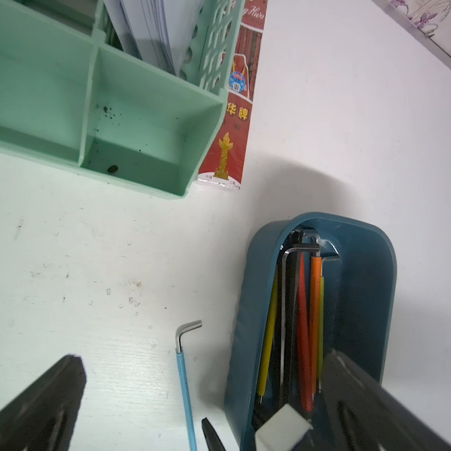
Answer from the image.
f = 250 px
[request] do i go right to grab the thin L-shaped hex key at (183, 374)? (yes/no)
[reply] No
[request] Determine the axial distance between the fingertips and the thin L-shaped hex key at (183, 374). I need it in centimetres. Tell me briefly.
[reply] 10.3 centimeters from the fingertips.
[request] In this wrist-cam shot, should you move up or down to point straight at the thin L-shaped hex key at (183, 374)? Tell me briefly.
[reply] That's a move down.
